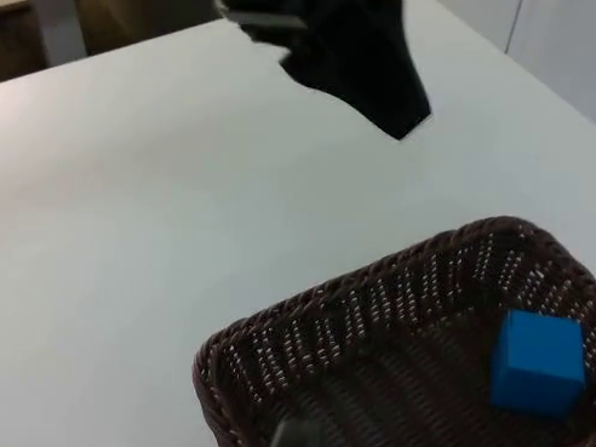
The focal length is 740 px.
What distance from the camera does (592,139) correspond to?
2.470 ft

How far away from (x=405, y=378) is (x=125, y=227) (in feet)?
0.908

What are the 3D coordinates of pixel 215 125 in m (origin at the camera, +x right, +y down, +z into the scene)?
(-0.083, -0.098, 0.745)

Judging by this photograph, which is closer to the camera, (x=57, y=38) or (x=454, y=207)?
(x=454, y=207)

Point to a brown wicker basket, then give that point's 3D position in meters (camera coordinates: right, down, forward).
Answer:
[285,317], at (-0.009, 0.065, 0.507)

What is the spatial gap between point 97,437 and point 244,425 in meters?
0.119

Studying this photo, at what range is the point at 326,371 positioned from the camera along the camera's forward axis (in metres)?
0.542

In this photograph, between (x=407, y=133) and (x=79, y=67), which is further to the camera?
(x=79, y=67)

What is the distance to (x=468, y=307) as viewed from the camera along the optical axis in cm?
58.7

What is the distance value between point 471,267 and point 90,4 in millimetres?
1414

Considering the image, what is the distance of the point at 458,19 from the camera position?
2.931ft

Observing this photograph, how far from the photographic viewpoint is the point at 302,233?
2.134ft

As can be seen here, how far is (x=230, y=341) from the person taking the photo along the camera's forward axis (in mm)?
490

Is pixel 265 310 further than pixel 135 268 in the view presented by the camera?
No

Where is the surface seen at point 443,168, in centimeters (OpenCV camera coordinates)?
(14.0, -5.2, 71.4)

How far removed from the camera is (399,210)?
2.215 ft

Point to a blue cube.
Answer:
(538, 362)

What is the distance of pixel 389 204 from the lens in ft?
2.229

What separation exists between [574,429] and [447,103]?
38.3 cm
